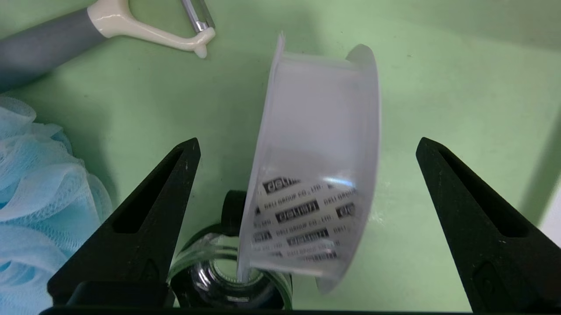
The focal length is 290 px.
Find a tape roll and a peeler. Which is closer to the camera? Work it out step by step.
Tape roll: at (315, 153), depth ≈ 8.6 cm
Peeler: at (131, 26), depth ≈ 16.6 cm
Depths: 8.6 < 16.6
Closer: tape roll
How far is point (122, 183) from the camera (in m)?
0.195
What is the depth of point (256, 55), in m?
0.178
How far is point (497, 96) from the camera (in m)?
0.180
